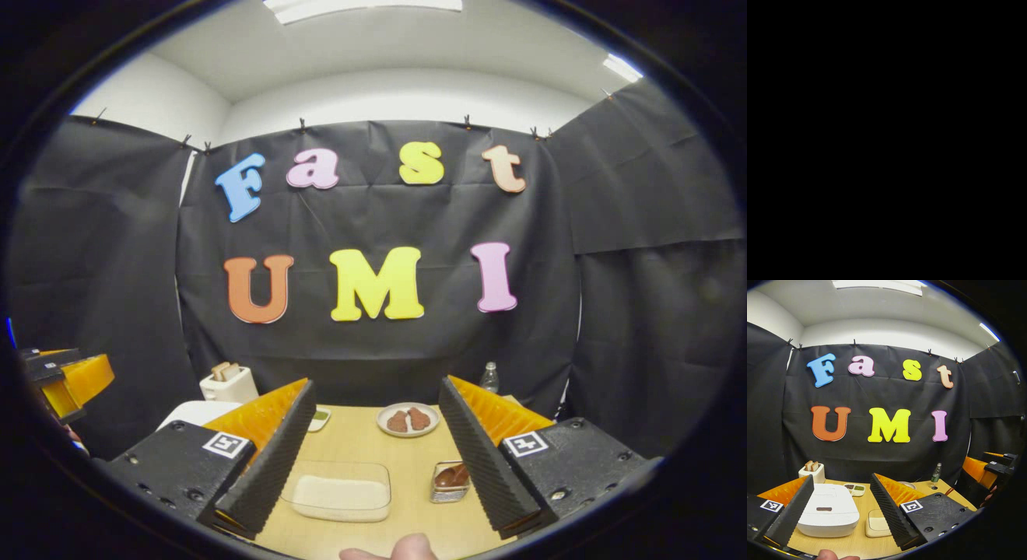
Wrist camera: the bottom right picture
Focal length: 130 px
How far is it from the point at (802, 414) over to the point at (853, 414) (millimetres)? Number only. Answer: 420
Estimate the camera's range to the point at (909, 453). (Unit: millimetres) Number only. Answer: 962
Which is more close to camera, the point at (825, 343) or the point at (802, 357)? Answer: point at (802, 357)
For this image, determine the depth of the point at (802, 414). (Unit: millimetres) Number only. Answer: 823
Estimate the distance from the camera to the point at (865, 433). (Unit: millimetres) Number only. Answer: 921
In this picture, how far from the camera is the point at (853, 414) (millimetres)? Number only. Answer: 919
